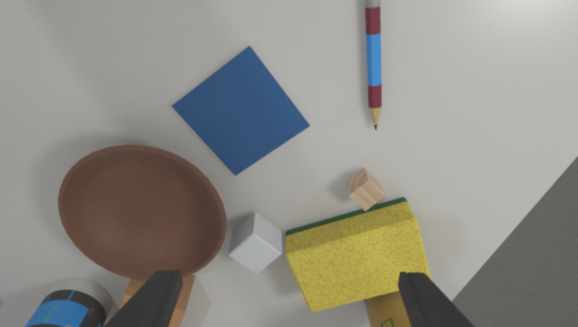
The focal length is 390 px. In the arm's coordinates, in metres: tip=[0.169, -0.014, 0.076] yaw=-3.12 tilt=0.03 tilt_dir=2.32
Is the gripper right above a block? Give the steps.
Block: at (364, 189)
Spot straight below the gripper: (286, 100)
Gap right in the picture ≈ 0.058 m
Gap up in the picture ≈ -0.062 m
Picture right, in the arm's axes = (cos(yaw), sin(yaw)) = (cos(-3.12), sin(-3.12)) = (-1.000, -0.022)
Picture up, in the arm's axes = (-sin(yaw), cos(yaw)) = (0.022, -1.000)
Move = gap right * picture right + gap up * picture up = 0.058 * (-1.000, -0.022) + (-0.062) * (0.022, -1.000) = (-0.059, 0.061) m
New position = tip + move = (0.169, -0.014) + (-0.059, 0.061) = (0.110, 0.047) m
Length of the move = sqrt((-0.059)^2 + 0.061^2) = 0.085 m
Lined up (within 0.02 m)? 0.085 >= 0.02, so no
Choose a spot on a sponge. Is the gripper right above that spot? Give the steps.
Sponge: at (356, 254)
Spot straight below the gripper: (286, 100)
Gap right in the picture ≈ 0.054 m
Gap up in the picture ≈ -0.111 m
Picture right, in the arm's axes = (cos(yaw), sin(yaw)) = (cos(-3.12), sin(-3.12)) = (-1.000, -0.022)
Picture up, in the arm's axes = (-sin(yaw), cos(yaw)) = (0.022, -1.000)
Move = gap right * picture right + gap up * picture up = 0.054 * (-1.000, -0.022) + (-0.111) * (0.022, -1.000) = (-0.056, 0.110) m
New position = tip + move = (0.169, -0.014) + (-0.056, 0.110) = (0.113, 0.096) m
Length of the move = sqrt((-0.056)^2 + 0.110^2) = 0.123 m
Lined up (within 0.02 m)? 0.123 >= 0.02, so no
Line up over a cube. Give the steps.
Cube: at (255, 243)
Spot straight below the gripper: (286, 100)
Gap right in the picture ≈ -0.023 m
Gap up in the picture ≈ -0.104 m
Picture right, in the arm's axes = (cos(yaw), sin(yaw)) = (cos(-3.12), sin(-3.12)) = (-1.000, -0.022)
Picture up, in the arm's axes = (-sin(yaw), cos(yaw)) = (0.022, -1.000)
Move = gap right * picture right + gap up * picture up = -0.023 * (-1.000, -0.022) + (-0.104) * (0.022, -1.000) = (0.021, 0.105) m
New position = tip + move = (0.169, -0.014) + (0.021, 0.105) = (0.190, 0.091) m
Length of the move = sqrt(0.021^2 + 0.105^2) = 0.107 m
Lined up before the move (within 0.02 m)? 0.107 >= 0.02, so no
